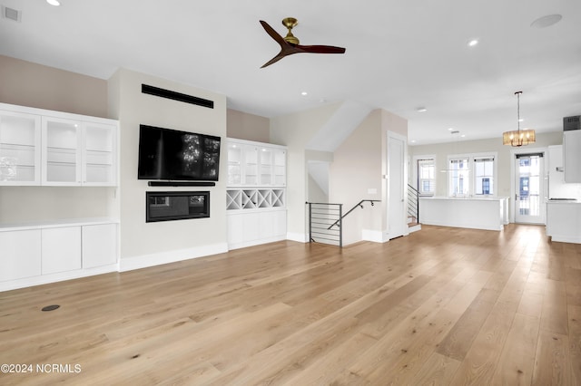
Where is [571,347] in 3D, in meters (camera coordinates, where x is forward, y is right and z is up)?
(2.25, 2.16, -1.19)

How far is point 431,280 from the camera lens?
391 cm

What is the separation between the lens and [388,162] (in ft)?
22.6

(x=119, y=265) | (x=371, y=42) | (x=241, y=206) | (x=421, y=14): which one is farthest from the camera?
(x=241, y=206)

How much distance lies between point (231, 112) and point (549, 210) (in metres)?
7.67

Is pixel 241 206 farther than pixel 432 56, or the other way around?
pixel 241 206

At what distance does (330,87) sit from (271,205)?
2.93m

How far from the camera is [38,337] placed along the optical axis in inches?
96.8

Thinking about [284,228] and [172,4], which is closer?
[172,4]

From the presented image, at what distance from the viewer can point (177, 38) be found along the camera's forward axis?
3.54 meters

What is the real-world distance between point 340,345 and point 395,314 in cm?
84

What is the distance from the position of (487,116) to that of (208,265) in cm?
743

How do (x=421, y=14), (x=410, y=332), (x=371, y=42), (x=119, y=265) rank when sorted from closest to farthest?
(x=410, y=332)
(x=421, y=14)
(x=371, y=42)
(x=119, y=265)

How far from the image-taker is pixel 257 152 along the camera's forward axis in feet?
21.1

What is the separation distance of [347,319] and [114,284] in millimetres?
3023

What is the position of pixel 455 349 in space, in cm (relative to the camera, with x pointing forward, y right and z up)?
(223, 126, -120)

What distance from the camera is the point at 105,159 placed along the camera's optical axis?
4.38m

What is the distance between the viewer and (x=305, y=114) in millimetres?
6664

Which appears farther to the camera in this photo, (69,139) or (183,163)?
(183,163)

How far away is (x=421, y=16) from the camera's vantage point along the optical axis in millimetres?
3074

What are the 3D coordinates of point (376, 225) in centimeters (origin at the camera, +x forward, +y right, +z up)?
(671, 197, -74)

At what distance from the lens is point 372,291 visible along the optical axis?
3.51m

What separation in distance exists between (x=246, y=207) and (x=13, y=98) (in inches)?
161
